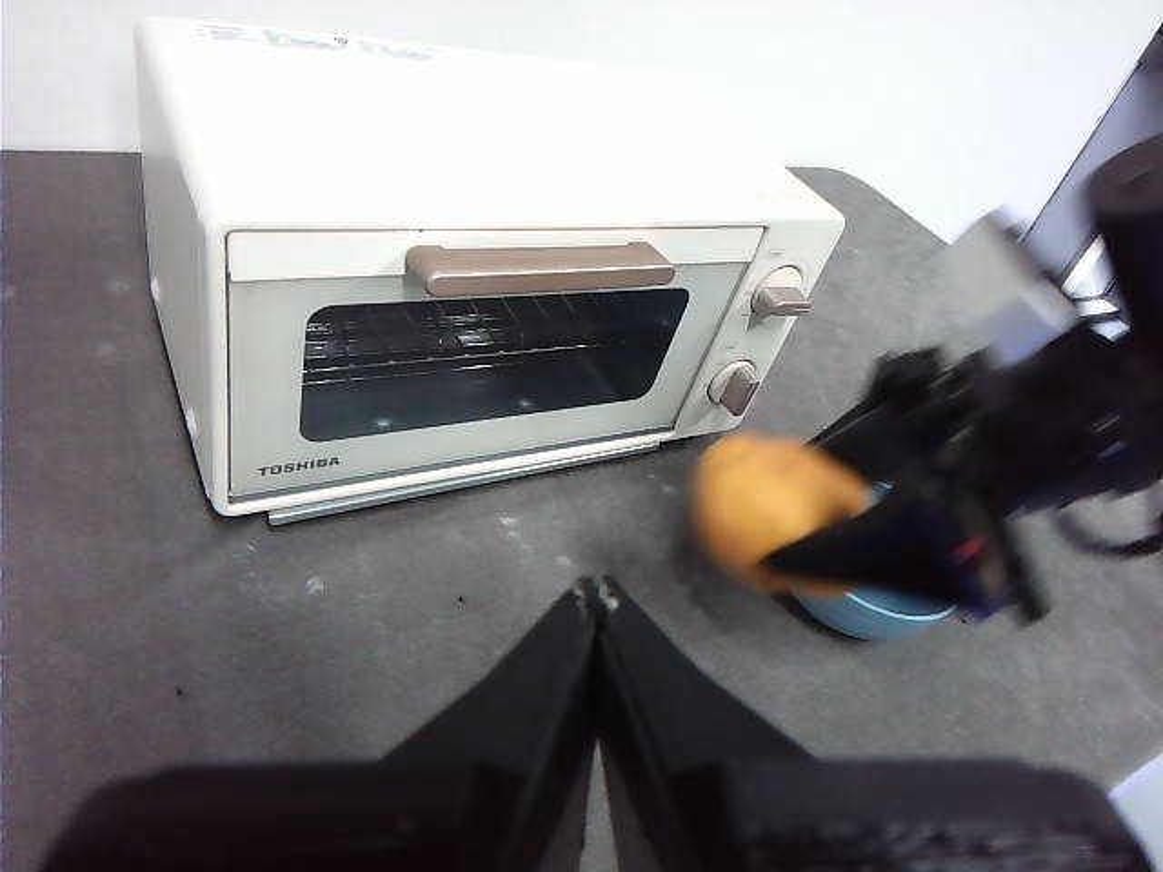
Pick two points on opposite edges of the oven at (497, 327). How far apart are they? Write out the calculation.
Physical size ≈ 27.1 cm
Opposite edges: (486, 53), (503, 476)
Apparent size = √((503 − 486)² + (476 − 53)²) = 423 px
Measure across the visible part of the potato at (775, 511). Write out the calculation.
Physical size ≈ 7.7 cm
Opposite edges: (757, 585), (794, 439)
Apparent size = √((794 − 757)² + (585 − 439)²) = 151 px
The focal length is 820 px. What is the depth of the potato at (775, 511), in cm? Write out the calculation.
Distance from the camera = focal length × physical size ÷ apparent size = 820 × 7.7 ÷ 151 = 41.8 cm
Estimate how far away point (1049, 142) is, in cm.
148.4
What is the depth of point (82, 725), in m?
0.37
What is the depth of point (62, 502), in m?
0.45
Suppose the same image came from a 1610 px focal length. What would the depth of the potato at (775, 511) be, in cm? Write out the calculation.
Distance from the camera = focal length × physical size ÷ apparent size = 1610 × 7.7 ÷ 151 = 82.1 cm
